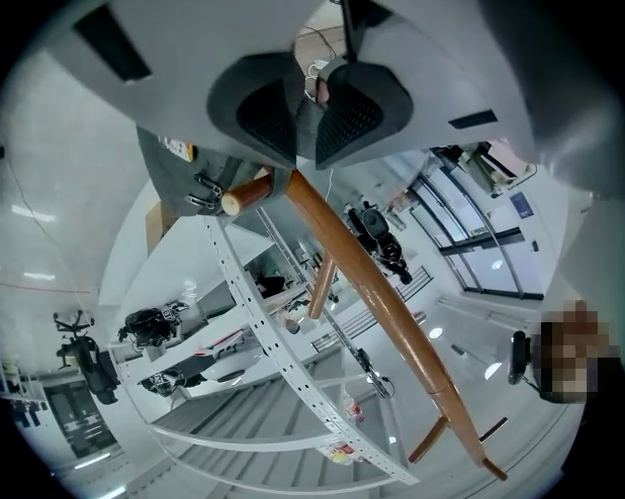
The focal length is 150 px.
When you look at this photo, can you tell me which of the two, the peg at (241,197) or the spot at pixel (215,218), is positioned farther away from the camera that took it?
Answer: The spot at pixel (215,218).
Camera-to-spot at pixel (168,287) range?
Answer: 65.3 centimeters.
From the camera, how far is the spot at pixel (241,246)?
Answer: 76.3 centimeters.
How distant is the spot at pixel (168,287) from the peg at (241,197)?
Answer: 97.7 centimeters.
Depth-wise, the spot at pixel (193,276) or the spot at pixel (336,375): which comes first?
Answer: The spot at pixel (336,375).
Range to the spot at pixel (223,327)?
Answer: 33.4 centimeters.
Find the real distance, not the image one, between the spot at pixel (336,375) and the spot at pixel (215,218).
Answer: 77.3 centimeters.
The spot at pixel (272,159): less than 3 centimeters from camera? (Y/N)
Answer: N.
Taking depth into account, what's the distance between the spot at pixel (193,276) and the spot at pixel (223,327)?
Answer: 61.0 centimeters.
